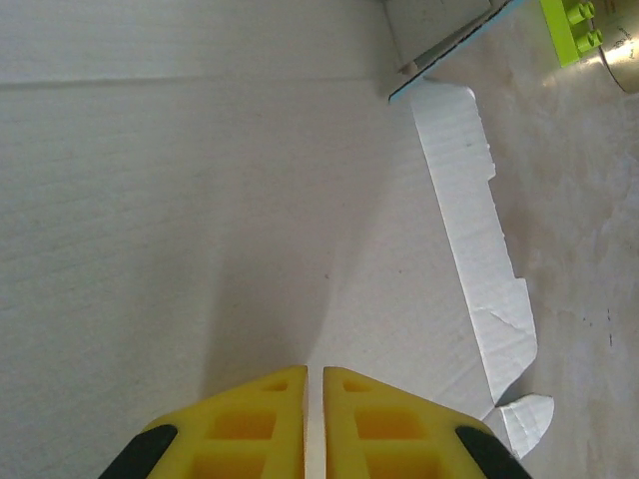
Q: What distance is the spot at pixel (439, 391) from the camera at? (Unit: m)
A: 0.131 m.
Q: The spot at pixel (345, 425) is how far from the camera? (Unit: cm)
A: 6.4 cm.
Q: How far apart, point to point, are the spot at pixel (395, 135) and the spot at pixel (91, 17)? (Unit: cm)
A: 9.2 cm.
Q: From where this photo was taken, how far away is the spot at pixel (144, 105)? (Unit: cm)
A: 8.8 cm.
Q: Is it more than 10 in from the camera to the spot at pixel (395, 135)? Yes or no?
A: No.
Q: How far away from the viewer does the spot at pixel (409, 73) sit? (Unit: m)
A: 0.143 m.
